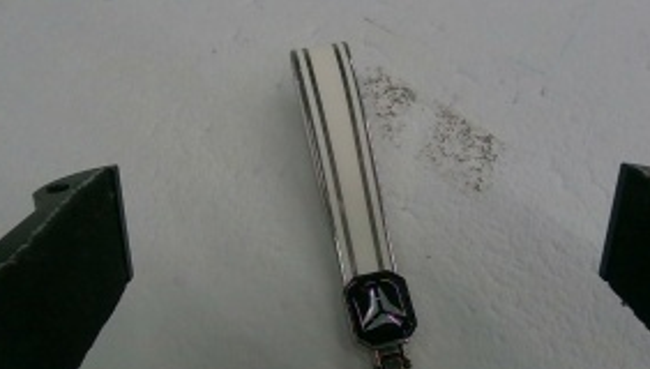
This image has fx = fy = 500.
**Camera distance of the point at (367, 14)?**
roughly 18.0 centimeters

**Camera distance of the point at (280, 137)?**
roughly 15.6 centimeters

**Camera distance of the point at (199, 176)?**
roughly 15.0 centimeters

**Camera distance of the point at (95, 259)?**
roughly 8.1 centimeters

**Camera distance of the point at (190, 236)?**
roughly 14.1 centimeters

